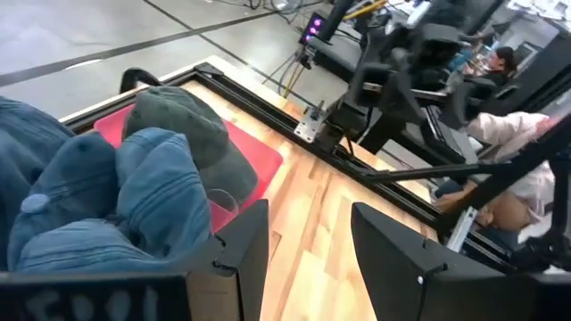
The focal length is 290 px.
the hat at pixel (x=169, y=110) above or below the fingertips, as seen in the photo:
above
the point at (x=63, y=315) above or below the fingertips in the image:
below
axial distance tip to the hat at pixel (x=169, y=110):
27.3cm
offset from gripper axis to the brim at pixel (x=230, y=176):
10.1cm left; 11.9cm down
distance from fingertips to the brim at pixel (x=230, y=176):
35.7cm
